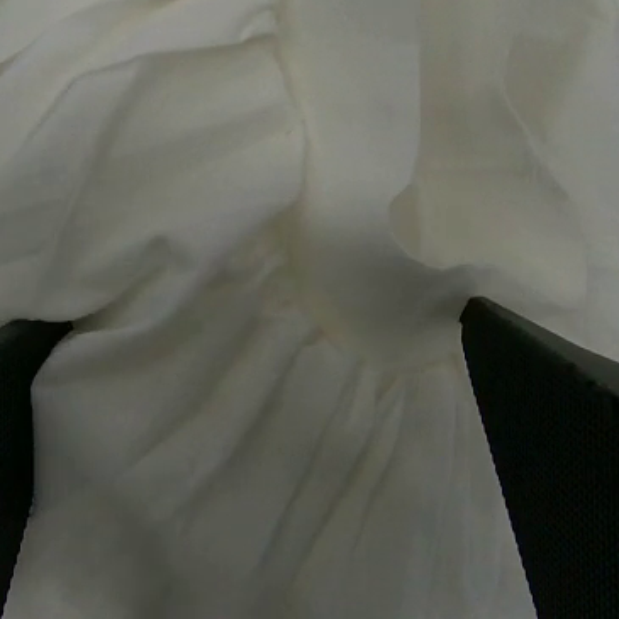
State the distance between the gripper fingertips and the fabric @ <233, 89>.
4.7 centimeters
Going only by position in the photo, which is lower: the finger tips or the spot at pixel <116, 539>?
the spot at pixel <116, 539>
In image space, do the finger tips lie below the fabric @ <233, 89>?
yes
